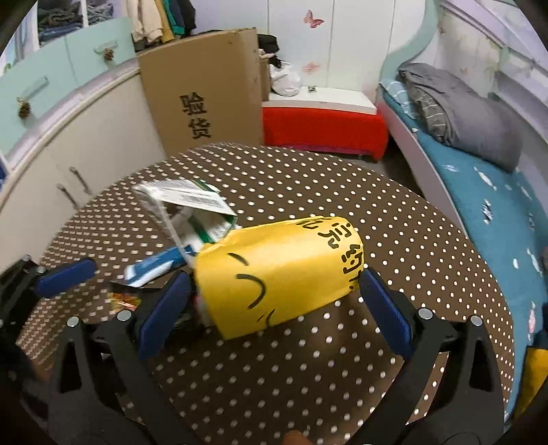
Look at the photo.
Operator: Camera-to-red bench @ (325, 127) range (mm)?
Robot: 1147
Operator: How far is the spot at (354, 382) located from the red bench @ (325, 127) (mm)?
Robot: 1238
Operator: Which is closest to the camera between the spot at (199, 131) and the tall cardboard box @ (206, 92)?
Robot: tall cardboard box @ (206, 92)
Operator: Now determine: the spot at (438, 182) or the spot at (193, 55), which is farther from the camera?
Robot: spot at (438, 182)
